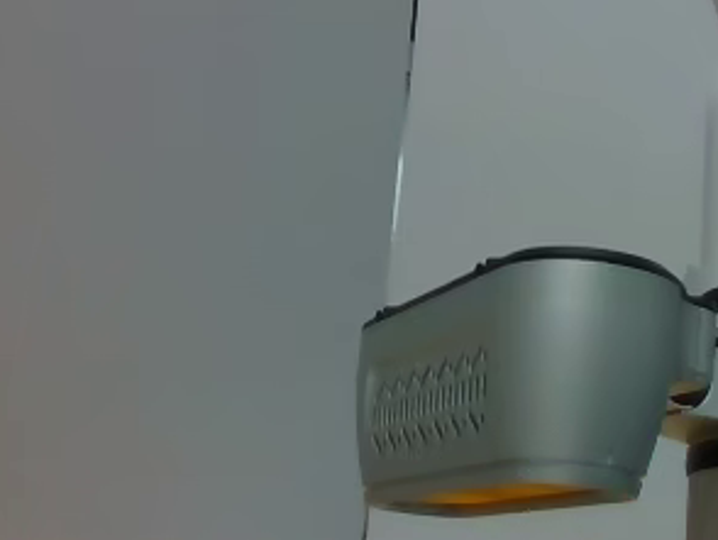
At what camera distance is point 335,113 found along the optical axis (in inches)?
34.40

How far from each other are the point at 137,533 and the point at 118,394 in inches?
2.83

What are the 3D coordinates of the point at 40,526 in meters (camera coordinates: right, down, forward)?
(-0.140, 0.113, 0.657)

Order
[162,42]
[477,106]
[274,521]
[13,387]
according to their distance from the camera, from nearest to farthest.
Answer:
1. [13,387]
2. [162,42]
3. [274,521]
4. [477,106]

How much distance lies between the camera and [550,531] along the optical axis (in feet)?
3.019

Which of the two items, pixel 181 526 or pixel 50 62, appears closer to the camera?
pixel 50 62

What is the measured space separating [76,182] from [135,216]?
0.045 m

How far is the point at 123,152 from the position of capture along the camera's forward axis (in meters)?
0.698

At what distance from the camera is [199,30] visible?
2.453ft

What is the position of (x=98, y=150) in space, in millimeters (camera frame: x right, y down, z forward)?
(-117, -54, 681)

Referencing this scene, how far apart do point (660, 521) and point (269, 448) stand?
0.837 feet

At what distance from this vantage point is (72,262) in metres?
0.669

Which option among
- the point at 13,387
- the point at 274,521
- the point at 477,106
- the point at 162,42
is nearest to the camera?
the point at 13,387

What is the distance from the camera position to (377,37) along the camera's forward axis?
0.915 m

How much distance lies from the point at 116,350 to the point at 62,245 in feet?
0.207

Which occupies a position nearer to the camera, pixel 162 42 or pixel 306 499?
pixel 162 42

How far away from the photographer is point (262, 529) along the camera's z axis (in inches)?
32.44

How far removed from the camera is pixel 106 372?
2.277 ft

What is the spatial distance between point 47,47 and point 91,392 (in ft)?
0.508

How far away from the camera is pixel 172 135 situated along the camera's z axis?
731 millimetres

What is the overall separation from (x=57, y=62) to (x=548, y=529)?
0.442 m

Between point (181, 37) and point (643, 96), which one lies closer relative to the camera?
point (181, 37)

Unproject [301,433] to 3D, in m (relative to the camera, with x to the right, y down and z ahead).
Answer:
(-0.033, 0.095, 0.859)
